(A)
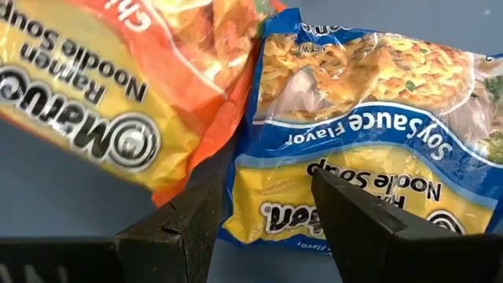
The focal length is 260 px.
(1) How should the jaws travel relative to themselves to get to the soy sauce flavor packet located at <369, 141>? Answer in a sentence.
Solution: 3.8 cm right, 1.9 cm up and 0.1 cm forward to get there.
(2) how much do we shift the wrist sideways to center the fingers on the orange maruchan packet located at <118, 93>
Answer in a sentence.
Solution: That's 6.2 cm left.
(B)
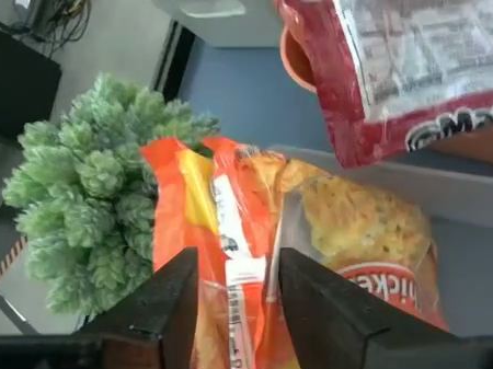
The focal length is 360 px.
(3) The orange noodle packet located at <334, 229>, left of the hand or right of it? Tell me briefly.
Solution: Right!
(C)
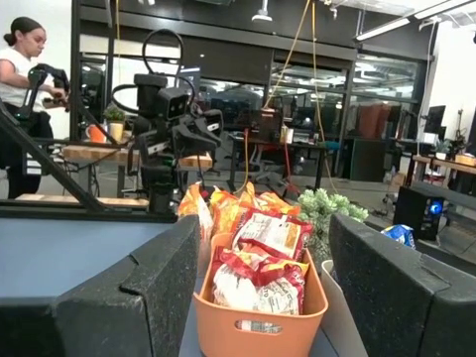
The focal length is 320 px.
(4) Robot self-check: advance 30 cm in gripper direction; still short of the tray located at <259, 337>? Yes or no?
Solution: No
